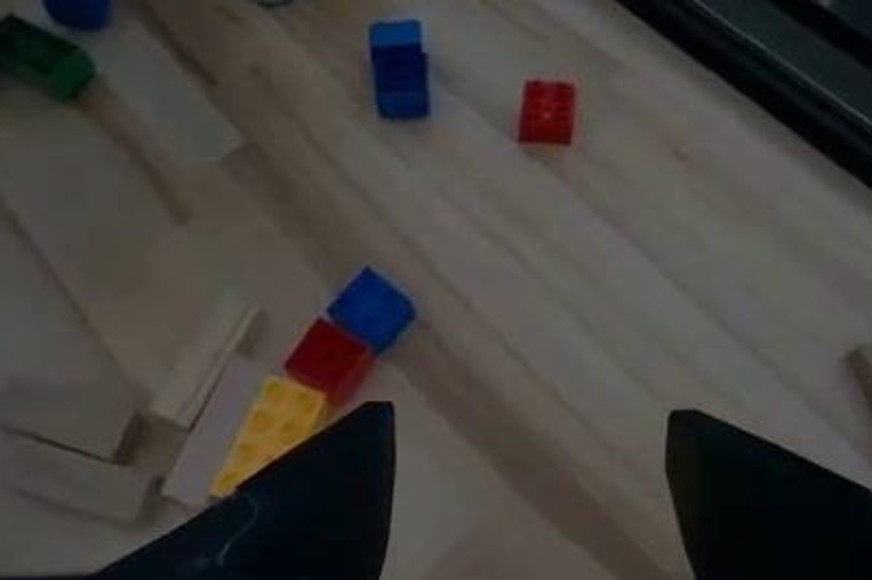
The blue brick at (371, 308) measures 3.7cm across.
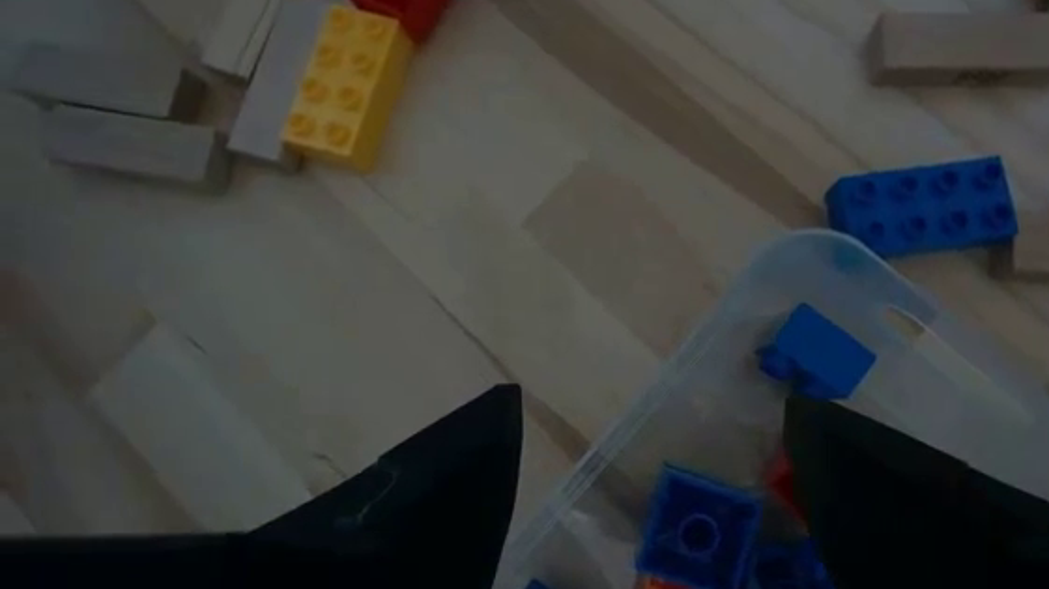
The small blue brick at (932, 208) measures 3.2cm across.
